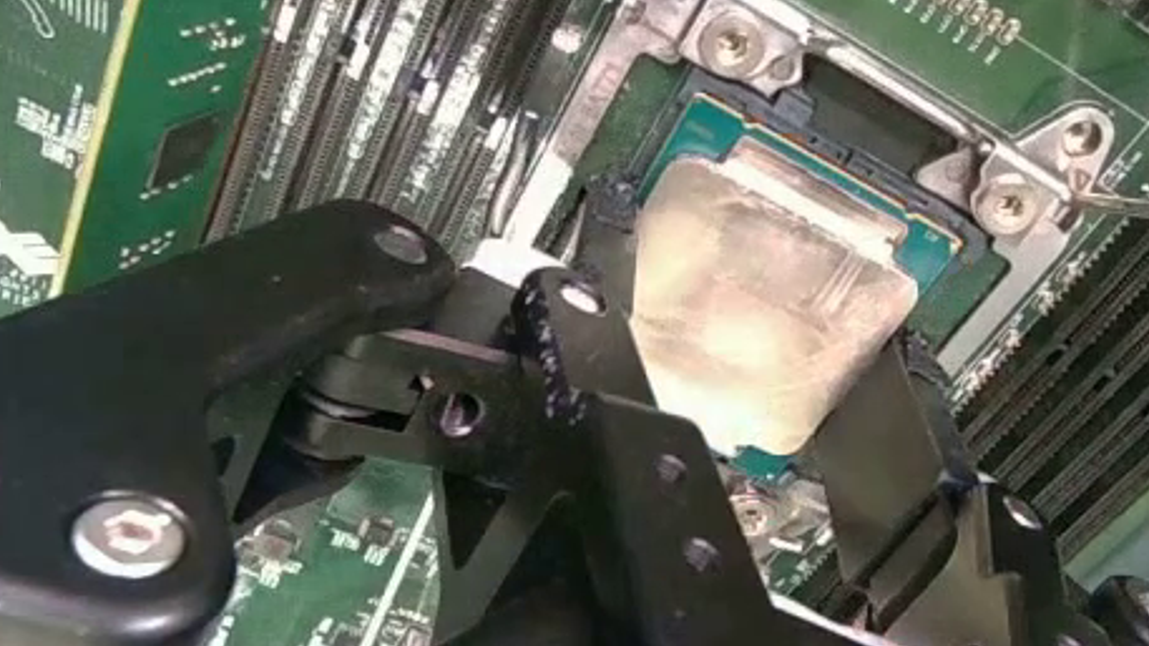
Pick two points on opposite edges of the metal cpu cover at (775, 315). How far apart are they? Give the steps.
Real span ~ 3.9 cm
Endpoints: (639, 242), (864, 364)
Span in pixels = sqrt((864 - 639)**2 + (364 - 242)**2) = 256 px
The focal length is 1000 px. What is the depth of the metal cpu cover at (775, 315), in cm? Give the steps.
Depth = focal length * real span / span in pixels = 1000 * 3.9 / 256 = 15.2 cm
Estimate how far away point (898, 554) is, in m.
0.13
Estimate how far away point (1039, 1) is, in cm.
13.2
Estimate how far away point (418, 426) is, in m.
0.10
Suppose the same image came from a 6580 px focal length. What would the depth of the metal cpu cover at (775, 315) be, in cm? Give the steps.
Depth = focal length * real span / span in pixels = 6580 * 3.9 / 256 = 100.2 cm
